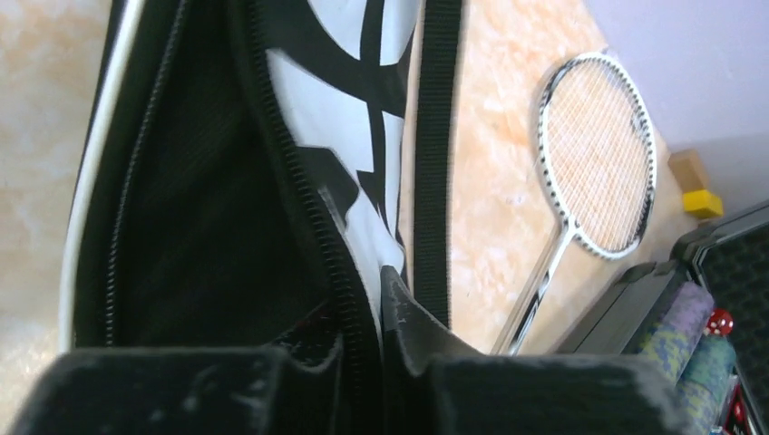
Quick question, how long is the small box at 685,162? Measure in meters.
around 0.054 m

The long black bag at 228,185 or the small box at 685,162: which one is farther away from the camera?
I think the small box.

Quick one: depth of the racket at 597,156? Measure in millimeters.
Roughly 413 mm from the viewpoint.

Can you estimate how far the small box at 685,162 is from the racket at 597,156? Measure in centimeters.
I get 18.2 cm.

